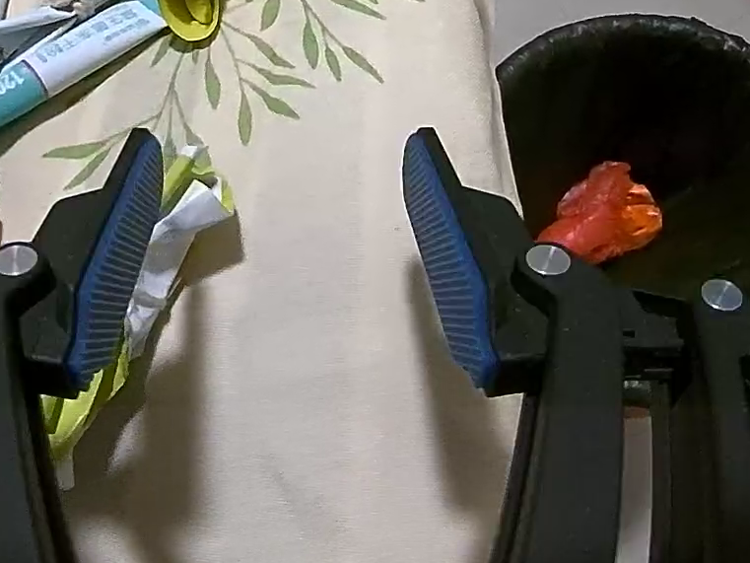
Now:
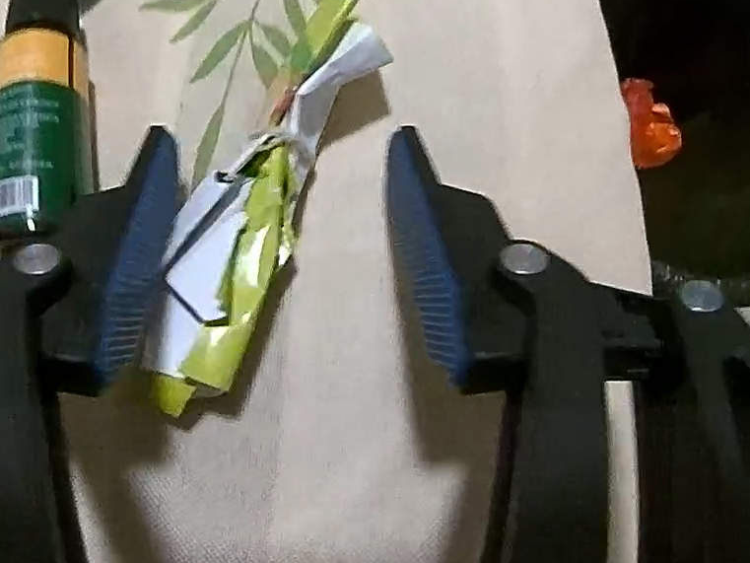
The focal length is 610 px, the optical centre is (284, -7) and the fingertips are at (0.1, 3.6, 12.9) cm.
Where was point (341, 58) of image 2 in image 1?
[174, 217]
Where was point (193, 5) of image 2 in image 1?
[89, 153]
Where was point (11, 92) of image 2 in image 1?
out of view
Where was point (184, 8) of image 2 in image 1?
[81, 156]
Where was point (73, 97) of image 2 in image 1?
out of view
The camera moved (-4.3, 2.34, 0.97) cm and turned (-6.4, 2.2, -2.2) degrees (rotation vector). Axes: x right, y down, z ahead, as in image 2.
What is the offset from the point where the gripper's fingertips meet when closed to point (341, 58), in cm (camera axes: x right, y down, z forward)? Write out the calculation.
Match in image 1: (174, 217)
Lens distortion: small
Without the rotation = (174, 217) rotated by (6.4, -2.2, 2.2) degrees = (147, 139)
Disparity in x = 147 - 341 = -194 px
Pixels from centre = 147 - 284 = -137 px
Depth = (focal length * move right - pixels from centre * move ahead) / disparity = (610 * (-4.3) - (-137) * 0.97) / (-194) = (-2623 - (-132.89)) / (-194) = -2490.11 / (-194) = 12.8 cm
Right of the camera = (x - centre x) * depth / focal length = (341 - 284) * 12.8 / 610 = 1.2 cm
Down from the camera = (y - centre y) * depth / focal length = (58 - (-7)) * 12.8 / 610 = 1.4 cm
From the fingertips = (right, down, depth) - fingertips = (1.2, 1.4, 12.8) - (0.1, 3.6, 12.9) = (1.1, -2.2, -0.1) cm
Between the fingers? no
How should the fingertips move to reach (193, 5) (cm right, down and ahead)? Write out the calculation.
Match in image 1: (89, 153)
Lens distortion: too large to triangulate
Estimated depth: about 16.8 cm
Right of the camera = (x - centre x) * depth / focal length = (193 - 284) * 16.8 / 610 = -2.5 cm
Down from the camera = (y - centre y) * depth / focal length = (5 - (-7)) * 16.8 / 610 = 0.3 cm
From the fingertips = (right, down, depth) - fingertips = (-2.5, 0.3, 16.8) - (0.1, 3.6, 12.9) = (-2.6, -3.3, 3.9) cm
Between the fingers? no
